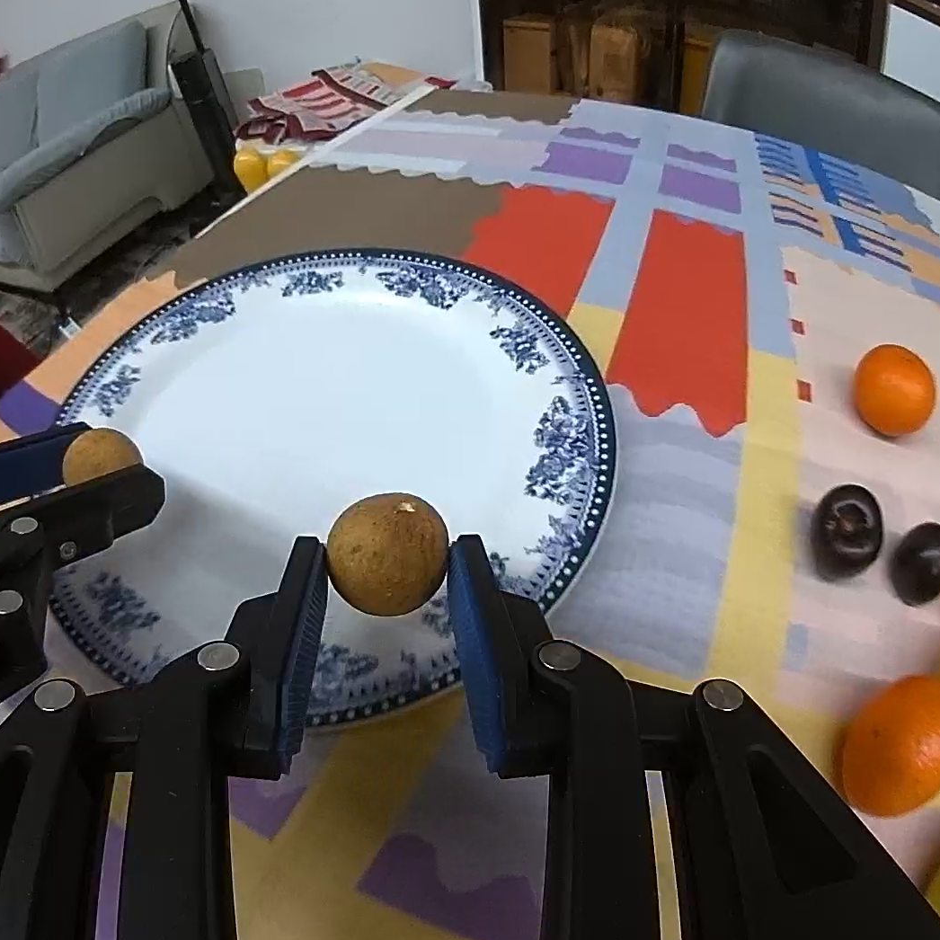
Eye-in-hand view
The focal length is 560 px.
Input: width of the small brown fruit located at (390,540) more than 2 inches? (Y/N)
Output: N.
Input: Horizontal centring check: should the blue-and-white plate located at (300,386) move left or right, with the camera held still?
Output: Right.
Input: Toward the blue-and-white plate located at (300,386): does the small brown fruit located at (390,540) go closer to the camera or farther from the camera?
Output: Farther.
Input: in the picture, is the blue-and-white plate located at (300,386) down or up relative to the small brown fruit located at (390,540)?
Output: Up.
